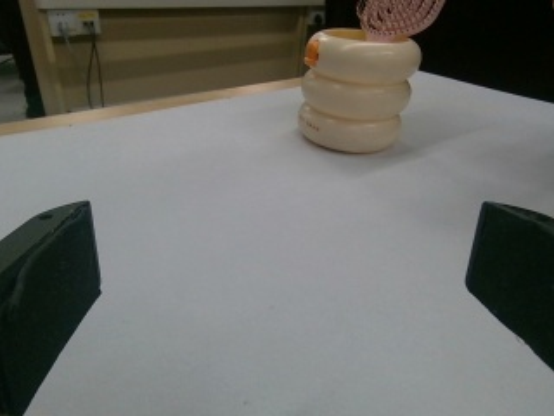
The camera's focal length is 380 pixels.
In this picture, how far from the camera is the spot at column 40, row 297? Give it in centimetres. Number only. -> 7
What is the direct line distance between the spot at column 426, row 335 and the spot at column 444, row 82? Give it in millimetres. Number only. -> 539
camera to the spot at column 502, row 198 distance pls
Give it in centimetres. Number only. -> 32
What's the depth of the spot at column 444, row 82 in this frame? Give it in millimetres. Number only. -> 621
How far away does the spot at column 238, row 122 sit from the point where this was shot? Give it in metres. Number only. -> 0.42
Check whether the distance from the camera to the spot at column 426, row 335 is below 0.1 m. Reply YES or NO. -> NO
